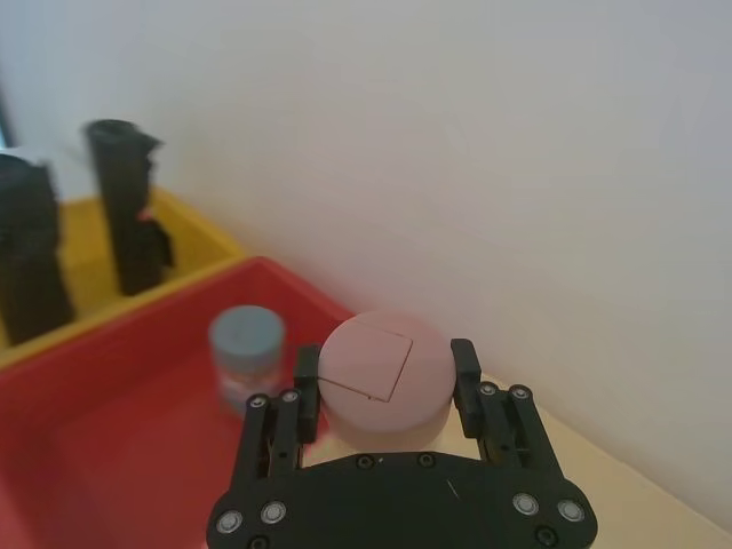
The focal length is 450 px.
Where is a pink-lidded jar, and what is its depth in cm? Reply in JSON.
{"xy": [383, 371], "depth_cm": 16.3}
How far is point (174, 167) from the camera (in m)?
0.507
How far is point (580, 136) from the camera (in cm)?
23.6
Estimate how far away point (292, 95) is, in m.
0.354
